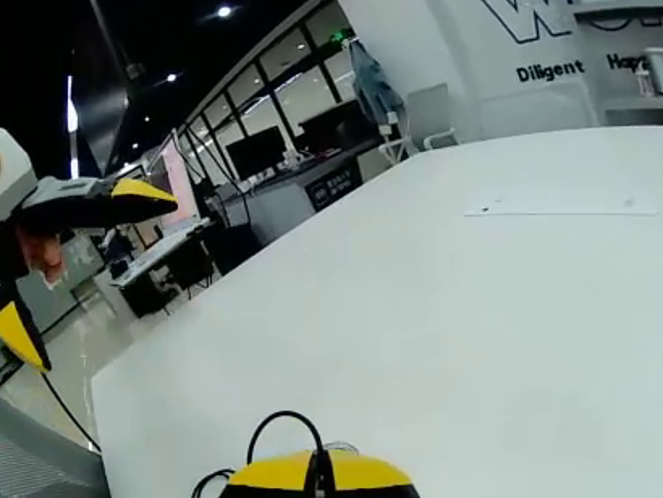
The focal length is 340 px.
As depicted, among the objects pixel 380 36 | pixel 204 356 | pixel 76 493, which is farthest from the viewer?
pixel 380 36

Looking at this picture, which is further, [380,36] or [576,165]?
[380,36]

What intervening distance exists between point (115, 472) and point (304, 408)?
0.727ft

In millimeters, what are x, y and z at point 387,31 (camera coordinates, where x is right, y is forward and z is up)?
(439, 2197, 1660)

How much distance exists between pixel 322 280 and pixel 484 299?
0.795 ft

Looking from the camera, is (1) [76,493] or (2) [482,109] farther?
(2) [482,109]

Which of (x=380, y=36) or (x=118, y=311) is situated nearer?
(x=380, y=36)

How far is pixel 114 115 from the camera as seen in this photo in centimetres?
60.5

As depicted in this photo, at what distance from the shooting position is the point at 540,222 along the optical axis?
0.377 m

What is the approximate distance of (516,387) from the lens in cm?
19.1

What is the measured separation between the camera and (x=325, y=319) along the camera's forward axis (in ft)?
1.245

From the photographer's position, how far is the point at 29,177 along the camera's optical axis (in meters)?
0.173

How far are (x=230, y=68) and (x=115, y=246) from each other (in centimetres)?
276.3

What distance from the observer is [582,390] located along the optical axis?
160 mm

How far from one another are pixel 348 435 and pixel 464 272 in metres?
0.218

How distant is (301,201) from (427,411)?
2166 mm

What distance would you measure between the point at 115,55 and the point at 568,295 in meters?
0.791

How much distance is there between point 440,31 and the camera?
1988 millimetres

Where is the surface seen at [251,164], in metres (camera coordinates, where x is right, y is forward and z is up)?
(-0.659, 2.765, 0.724)

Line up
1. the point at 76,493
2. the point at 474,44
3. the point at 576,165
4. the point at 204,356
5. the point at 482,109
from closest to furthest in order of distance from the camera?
1. the point at 76,493
2. the point at 204,356
3. the point at 576,165
4. the point at 482,109
5. the point at 474,44

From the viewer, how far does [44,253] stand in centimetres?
19.3

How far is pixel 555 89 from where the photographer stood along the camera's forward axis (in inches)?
33.18

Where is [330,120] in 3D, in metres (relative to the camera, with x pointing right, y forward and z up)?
(0.005, 3.156, 1.249)
